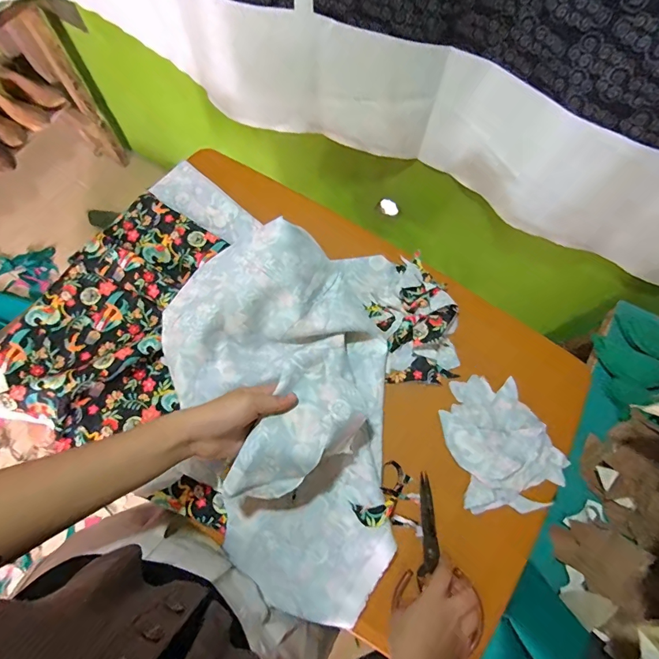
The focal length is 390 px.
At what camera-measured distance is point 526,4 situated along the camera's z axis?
19.50 inches

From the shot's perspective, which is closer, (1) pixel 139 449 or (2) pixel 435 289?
(1) pixel 139 449

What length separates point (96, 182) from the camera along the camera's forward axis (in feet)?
4.859

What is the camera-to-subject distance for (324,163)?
3.297ft

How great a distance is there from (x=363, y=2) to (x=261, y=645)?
2.661ft

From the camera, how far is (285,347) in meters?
0.557

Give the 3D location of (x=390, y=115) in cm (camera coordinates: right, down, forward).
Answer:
(11.2, -39.2, 72.2)

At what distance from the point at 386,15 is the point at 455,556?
758 mm

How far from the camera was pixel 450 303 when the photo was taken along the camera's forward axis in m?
0.587

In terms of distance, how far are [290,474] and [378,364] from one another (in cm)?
20.6

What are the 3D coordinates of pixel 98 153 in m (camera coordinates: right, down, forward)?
(-0.851, -0.650, 1.456)

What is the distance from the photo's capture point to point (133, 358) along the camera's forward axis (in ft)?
1.692

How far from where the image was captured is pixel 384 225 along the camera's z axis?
102.2cm

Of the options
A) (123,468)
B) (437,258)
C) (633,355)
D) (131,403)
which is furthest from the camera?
(437,258)

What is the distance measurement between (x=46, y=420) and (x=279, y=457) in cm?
36.9

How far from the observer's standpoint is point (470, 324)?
0.675 meters

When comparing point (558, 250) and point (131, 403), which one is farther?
point (558, 250)

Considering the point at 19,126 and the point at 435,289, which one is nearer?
the point at 435,289

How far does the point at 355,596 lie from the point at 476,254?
775 millimetres

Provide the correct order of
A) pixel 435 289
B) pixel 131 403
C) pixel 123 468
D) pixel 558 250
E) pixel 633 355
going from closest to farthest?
pixel 123 468 → pixel 131 403 → pixel 435 289 → pixel 633 355 → pixel 558 250

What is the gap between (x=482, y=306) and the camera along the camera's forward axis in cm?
67.8

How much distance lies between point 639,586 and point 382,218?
84.7cm

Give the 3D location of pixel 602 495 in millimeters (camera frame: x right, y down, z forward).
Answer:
(416, 253, 602)
